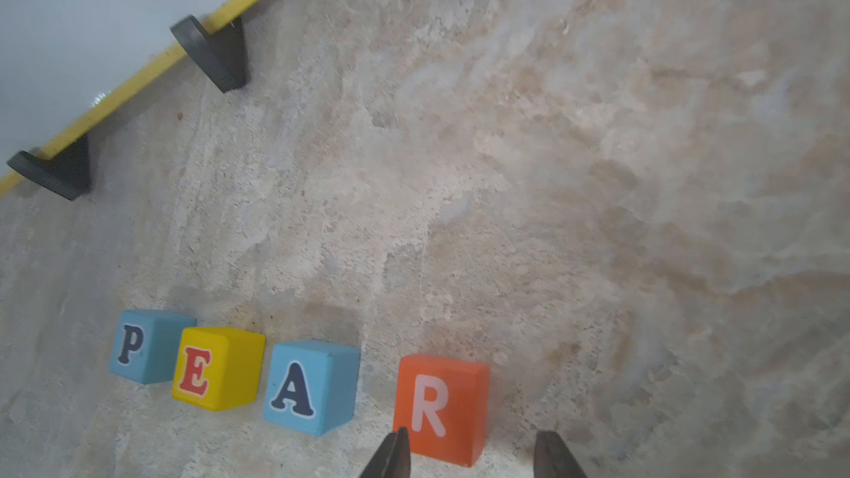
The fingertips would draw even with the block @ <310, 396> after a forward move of 3.3 centimetres.
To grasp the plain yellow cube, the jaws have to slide left.
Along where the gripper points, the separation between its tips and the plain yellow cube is 5.2 centimetres.
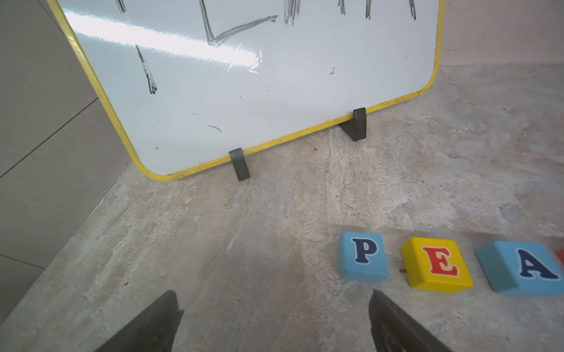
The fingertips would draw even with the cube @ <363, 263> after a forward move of 3.5 centimetres.
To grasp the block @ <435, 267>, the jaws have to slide right.
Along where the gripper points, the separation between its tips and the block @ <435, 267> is 2.9 centimetres.
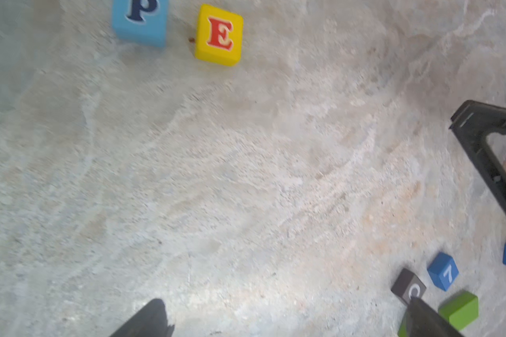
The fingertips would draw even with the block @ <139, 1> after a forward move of 11.5 centimetres.
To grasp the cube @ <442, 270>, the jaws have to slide right.
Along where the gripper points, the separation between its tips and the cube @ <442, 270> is 15.5 centimetres.
